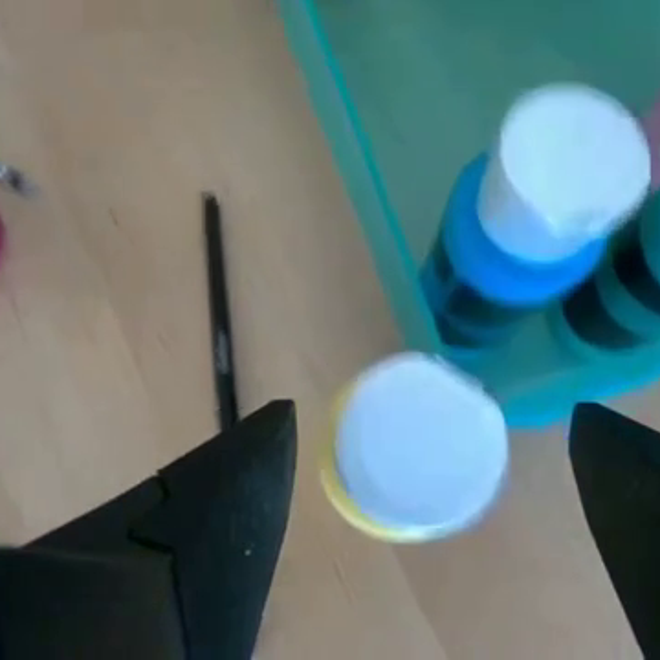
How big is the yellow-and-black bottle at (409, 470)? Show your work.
True size: about 2.9 cm
Edge pixels: (386, 541), (445, 364)
Size in the image = sqrt((445 - 386)^2 + (541 - 364)^2) = 187 px
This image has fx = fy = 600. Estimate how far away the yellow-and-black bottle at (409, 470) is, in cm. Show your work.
Depth = focal length * true size / size in the image = 600 * 2.9 / 187 = 9.3 cm
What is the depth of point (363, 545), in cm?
17.9
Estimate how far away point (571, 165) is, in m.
0.101
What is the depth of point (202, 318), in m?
0.192
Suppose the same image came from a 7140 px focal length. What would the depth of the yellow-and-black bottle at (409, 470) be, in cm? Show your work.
Depth = focal length * true size / size in the image = 7140 * 2.9 / 187 = 110.7 cm
